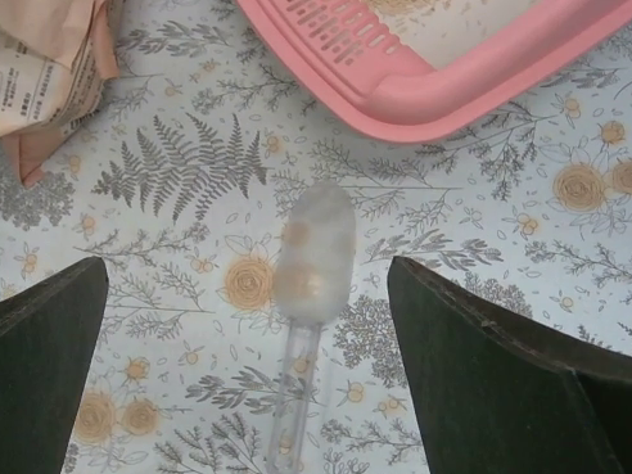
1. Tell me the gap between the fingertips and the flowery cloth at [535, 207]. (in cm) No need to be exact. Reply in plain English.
The distance separating the flowery cloth at [535, 207] from the fingertips is 35 cm.
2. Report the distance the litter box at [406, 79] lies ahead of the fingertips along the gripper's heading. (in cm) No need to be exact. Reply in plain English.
The remaining forward travel before the fingers are even with the litter box at [406, 79] is 20 cm.
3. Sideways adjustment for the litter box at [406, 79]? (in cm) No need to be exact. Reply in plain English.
To line the gripper up with the litter box at [406, 79], it needs to move 10 cm to the right.
